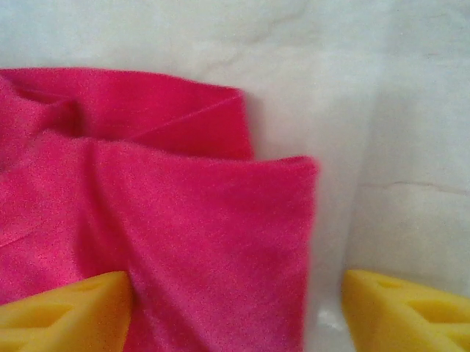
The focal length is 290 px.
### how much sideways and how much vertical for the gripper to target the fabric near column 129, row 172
Left 1.3 inches, up 1.3 inches

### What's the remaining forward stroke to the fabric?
0.6 inches

